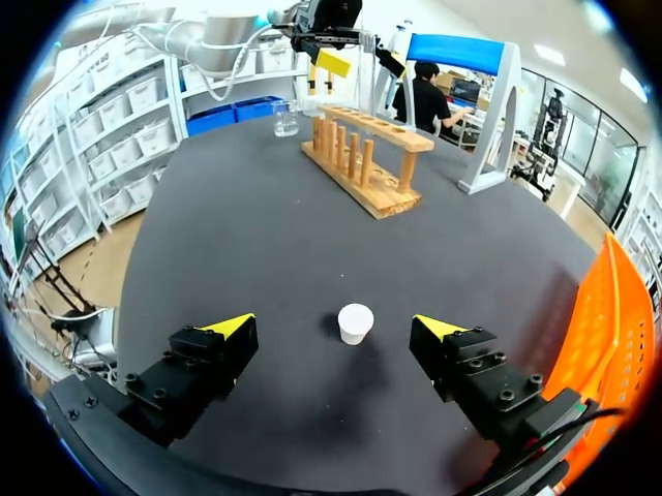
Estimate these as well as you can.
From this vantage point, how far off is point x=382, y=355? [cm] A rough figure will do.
13 cm
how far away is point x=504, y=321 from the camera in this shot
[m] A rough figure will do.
0.14 m
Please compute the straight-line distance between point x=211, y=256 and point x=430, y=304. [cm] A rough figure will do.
21 cm
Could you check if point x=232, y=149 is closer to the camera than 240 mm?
No
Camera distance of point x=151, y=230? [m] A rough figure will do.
0.22 m
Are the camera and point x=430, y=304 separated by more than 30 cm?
No
